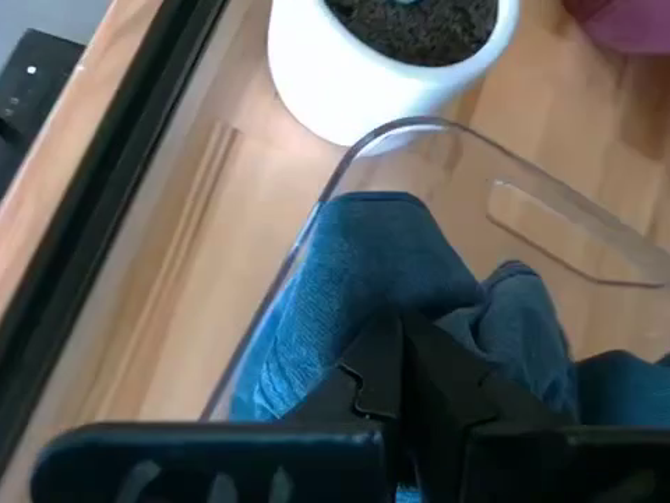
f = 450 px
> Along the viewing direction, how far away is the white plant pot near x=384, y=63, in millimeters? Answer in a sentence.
In camera coordinates, the white plant pot near x=384, y=63 has a depth of 160 millimeters.
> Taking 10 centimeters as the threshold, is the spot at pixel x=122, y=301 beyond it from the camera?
yes
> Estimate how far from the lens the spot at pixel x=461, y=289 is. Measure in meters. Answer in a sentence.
In this image, the depth of the spot at pixel x=461, y=289 is roughly 0.114 meters.
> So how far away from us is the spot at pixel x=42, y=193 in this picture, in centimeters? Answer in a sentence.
The distance from the camera to the spot at pixel x=42, y=193 is 19.0 centimeters.
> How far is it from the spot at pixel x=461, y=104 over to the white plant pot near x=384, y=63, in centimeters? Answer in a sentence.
As the crow flies, the spot at pixel x=461, y=104 to the white plant pot near x=384, y=63 is 10.6 centimeters.
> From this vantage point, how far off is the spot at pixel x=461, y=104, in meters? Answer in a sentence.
The camera sees the spot at pixel x=461, y=104 at a depth of 0.250 meters.
